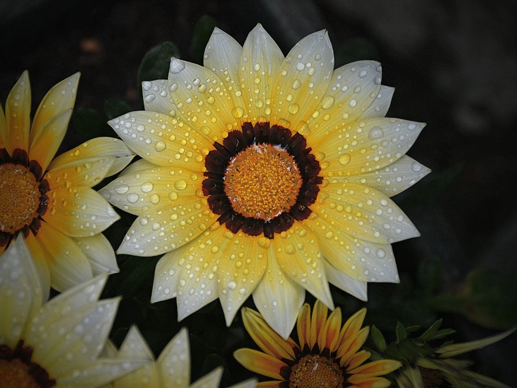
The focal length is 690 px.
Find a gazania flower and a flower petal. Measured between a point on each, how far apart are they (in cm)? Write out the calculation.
Gazania flower: pixel (267, 177), depth ≈ 17.9 cm
Flower petal: pixel (361, 214), depth ≈ 16.2 cm
Difference in the image plane ≈ 2.4 cm
Depth difference = 17.9 − 16.2 = 1.7 cm
Total distance = √(difference in the image plane² + depth difference²) = √(2.4² + 1.7²) = 2.9 cm
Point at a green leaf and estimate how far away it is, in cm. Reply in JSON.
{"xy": [201, 37], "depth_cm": 19.3}
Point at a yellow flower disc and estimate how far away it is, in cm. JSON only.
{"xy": [262, 182], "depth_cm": 17.9}
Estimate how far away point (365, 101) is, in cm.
16.4
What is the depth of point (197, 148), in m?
0.171
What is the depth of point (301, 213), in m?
0.174
